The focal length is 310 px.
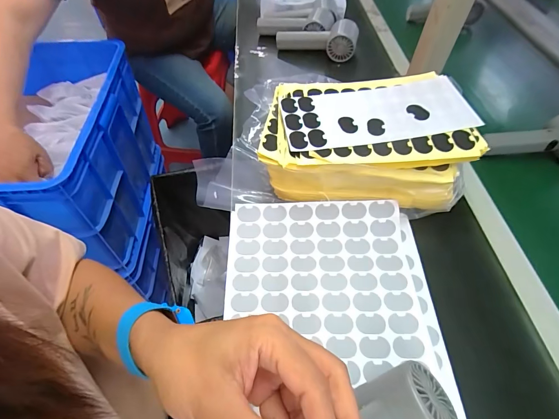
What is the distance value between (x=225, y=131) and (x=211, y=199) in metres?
0.640

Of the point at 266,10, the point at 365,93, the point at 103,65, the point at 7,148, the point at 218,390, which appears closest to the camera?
the point at 218,390

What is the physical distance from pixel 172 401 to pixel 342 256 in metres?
0.243

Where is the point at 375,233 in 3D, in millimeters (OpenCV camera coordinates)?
(115, 29, 375)

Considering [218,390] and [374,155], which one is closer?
[218,390]

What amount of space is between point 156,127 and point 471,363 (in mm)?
1314

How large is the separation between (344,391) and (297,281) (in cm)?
17.8

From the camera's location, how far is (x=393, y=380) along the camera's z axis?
23.4cm

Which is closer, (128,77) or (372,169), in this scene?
(372,169)

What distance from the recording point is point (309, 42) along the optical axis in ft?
2.078

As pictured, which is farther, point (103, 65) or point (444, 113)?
point (103, 65)

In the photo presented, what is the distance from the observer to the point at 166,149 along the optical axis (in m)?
1.383

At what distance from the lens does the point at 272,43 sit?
68.8cm

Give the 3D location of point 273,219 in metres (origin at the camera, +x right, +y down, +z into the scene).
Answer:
(-0.007, 0.012, 0.388)

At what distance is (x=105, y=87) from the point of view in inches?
26.81

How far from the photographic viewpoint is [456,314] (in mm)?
342

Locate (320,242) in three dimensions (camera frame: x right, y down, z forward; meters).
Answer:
(0.049, 0.039, 0.374)

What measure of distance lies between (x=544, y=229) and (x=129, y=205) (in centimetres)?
85.1

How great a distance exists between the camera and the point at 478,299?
34.1 cm

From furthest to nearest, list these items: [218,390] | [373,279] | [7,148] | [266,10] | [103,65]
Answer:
[103,65] > [266,10] > [7,148] > [373,279] > [218,390]

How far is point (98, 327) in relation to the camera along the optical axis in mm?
242

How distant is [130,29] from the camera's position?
2.934 feet

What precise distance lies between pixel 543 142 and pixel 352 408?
0.480m
